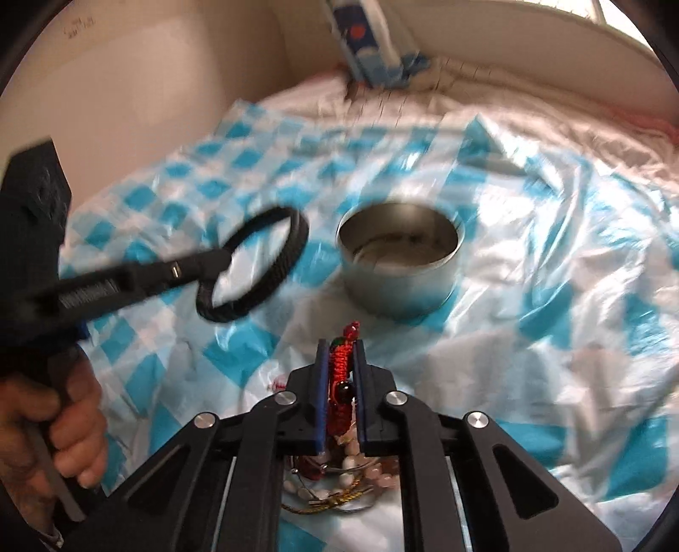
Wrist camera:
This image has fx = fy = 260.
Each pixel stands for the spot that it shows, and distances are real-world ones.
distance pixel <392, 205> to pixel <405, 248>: 4.2 centimetres
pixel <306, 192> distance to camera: 37.0 centimetres
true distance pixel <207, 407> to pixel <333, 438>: 9.8 centimetres
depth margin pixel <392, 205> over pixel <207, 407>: 6.8 centimetres
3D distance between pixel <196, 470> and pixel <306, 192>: 37.3 centimetres
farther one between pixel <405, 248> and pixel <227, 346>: pixel <405, 248>
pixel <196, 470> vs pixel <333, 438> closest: pixel <196, 470>
